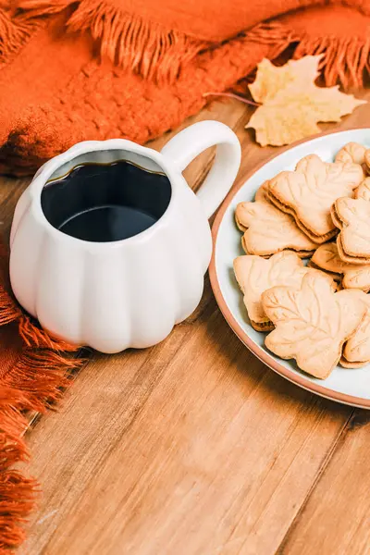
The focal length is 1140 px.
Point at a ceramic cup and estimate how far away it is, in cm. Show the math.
Location: (129, 265)
Edge pixels: (40, 323), (238, 141)
Apparent size = √((238 − 40)² + (323 − 141)²) = 269 px
Actual size ≈ 14.6 cm
Distance from the camera = focal length × actual size / apparent size = 1140 × 14.6 / 269 = 61.9 cm
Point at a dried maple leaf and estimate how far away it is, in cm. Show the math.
Location: (294, 102)
Edge pixels: (252, 116), (365, 101)
Apparent size = √((365 − 252)² + (116 − 101)²) = 114 px
Actual size ≈ 7.8 cm
Distance from the camera = focal length × actual size / apparent size = 1140 × 7.8 / 114 = 78.0 cm
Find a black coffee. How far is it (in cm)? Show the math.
Location: (105, 201)
Edge pixels: (42, 206), (170, 194)
Apparent size = √((170 − 42)² + (206 − 194)²) = 129 px
Actual size ≈ 7.2 cm
Distance from the camera = focal length × actual size / apparent size = 1140 × 7.2 / 129 = 63.6 cm
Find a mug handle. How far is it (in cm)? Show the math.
Location: (221, 162)
Edge pixels: (193, 124), (223, 199)
Apparent size = √((223 − 193)² + (199 − 124)²) = 81 px
Actual size ≈ 4.6 cm
Distance from the camera = focal length × actual size / apparent size = 1140 × 4.6 / 81 = 64.7 cm
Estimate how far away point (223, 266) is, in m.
0.673
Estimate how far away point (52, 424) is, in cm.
63.9
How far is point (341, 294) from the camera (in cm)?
63.4
